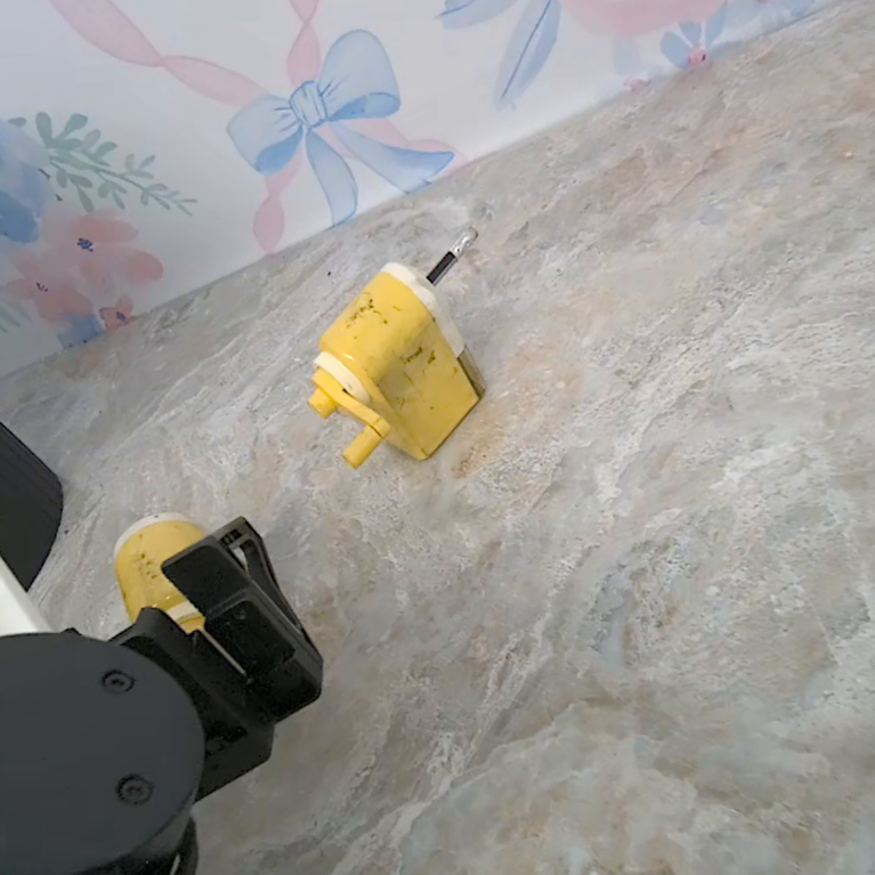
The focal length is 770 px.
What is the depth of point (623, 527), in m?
0.373
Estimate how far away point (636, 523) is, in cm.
37.1
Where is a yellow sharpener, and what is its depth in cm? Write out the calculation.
Pixel: (396, 373)
Opposite edges: (318, 354), (465, 346)
Apparent size = √((465 − 318)² + (354 − 346)²) = 147 px
Real size ≈ 8.0 cm
Distance = focal length × real size ÷ apparent size = 770 × 8.0 ÷ 147 = 41.9 cm
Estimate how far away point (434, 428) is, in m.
0.438
